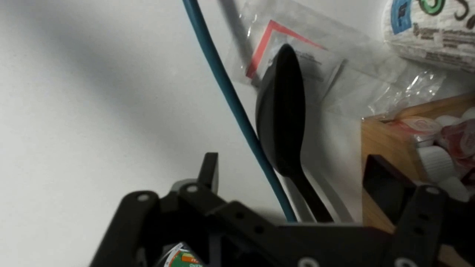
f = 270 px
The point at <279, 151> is 4 centimeters above the table.
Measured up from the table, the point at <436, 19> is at 6 centimeters.
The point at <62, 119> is 0 centimeters above the table.
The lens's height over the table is 21 centimeters.
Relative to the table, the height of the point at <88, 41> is 0 centimeters.
